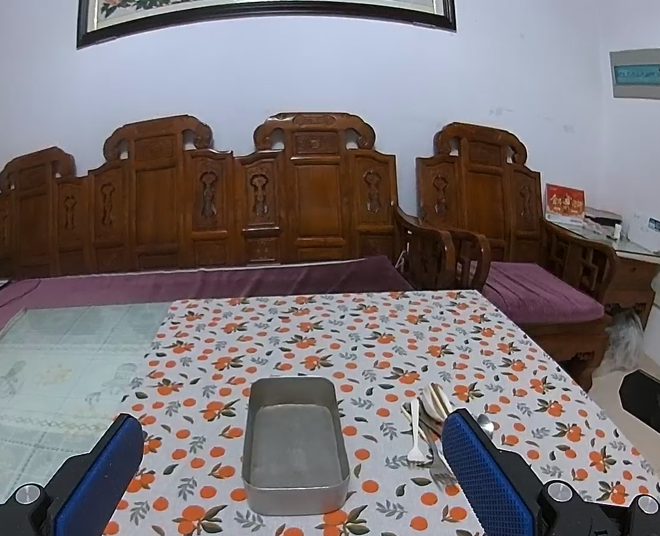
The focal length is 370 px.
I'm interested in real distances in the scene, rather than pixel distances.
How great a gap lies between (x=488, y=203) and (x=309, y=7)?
1.230 m

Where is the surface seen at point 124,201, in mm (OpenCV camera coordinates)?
(-911, -326, 1466)

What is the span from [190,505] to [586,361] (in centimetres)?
153.9

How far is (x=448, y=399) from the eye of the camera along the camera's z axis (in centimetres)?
55.8

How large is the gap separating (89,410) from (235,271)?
98.3cm

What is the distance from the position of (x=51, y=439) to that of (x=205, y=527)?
31.6cm

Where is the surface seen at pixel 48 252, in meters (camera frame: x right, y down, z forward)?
(-1.357, -0.120, 1.421)

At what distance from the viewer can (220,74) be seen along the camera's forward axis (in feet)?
4.713

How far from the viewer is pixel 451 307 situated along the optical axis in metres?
0.912

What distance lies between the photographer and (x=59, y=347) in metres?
0.666

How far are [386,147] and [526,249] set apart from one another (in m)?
0.852

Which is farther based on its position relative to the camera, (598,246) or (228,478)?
(598,246)

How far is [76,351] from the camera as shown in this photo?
25.93 inches

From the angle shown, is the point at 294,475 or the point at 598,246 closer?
the point at 294,475

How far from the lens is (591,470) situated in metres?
0.386

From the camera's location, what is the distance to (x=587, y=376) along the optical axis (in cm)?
126.9

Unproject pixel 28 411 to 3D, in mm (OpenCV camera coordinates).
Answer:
(-537, 243, 460)

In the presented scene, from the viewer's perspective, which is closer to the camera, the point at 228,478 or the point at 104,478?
the point at 104,478

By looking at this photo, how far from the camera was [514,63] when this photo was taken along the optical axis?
1547mm

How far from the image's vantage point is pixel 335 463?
435mm

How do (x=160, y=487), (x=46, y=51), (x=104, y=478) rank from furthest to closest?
(x=46, y=51), (x=160, y=487), (x=104, y=478)

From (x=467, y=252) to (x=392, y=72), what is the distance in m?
0.912

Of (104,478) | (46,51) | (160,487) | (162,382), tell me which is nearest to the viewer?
(104,478)
